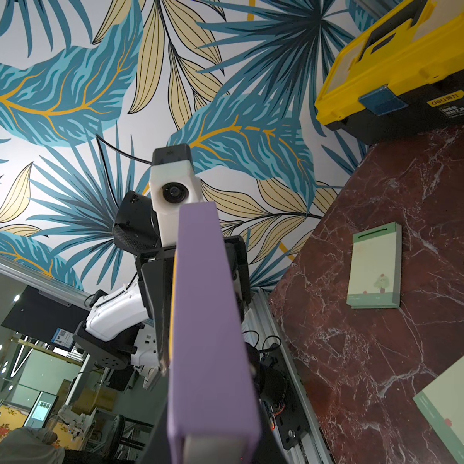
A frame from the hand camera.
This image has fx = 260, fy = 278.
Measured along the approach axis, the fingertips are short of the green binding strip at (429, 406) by 14.0 centimeters.
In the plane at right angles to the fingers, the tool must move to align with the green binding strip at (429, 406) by 27.5 centimeters right and 24.7 centimeters down.
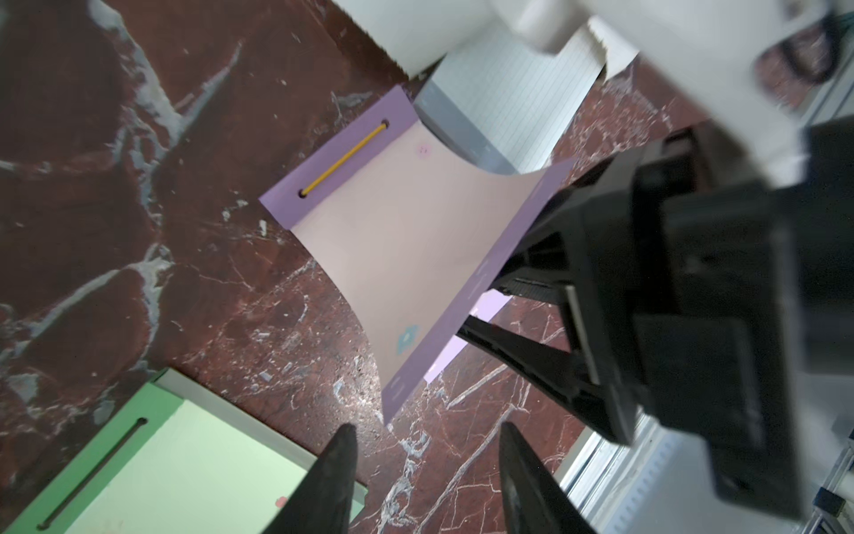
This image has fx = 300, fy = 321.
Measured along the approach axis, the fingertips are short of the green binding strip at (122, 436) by 3.0 centimeters.
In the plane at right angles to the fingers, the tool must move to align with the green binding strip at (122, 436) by 14.4 centimeters left and 4.3 centimeters down.
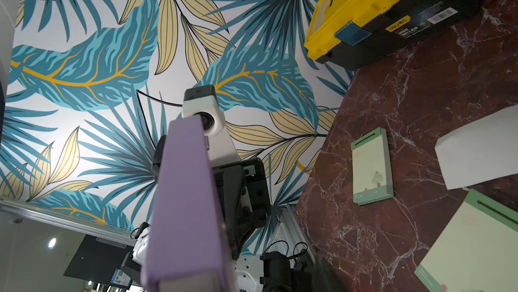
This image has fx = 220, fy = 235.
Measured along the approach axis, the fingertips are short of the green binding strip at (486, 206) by 15.7 centimeters.
